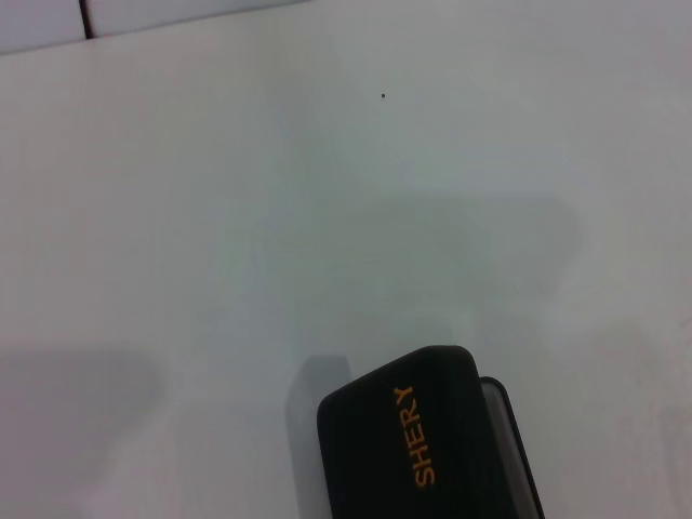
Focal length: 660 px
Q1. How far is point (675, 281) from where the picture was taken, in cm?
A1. About 32.3 centimetres.

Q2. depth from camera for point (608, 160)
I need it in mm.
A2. About 349 millimetres.

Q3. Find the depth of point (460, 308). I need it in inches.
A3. About 11.5 inches.

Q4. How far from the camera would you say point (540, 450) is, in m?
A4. About 0.272 metres.

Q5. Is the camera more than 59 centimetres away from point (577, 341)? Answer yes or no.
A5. No.

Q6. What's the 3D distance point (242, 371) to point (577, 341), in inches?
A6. About 5.9 inches.

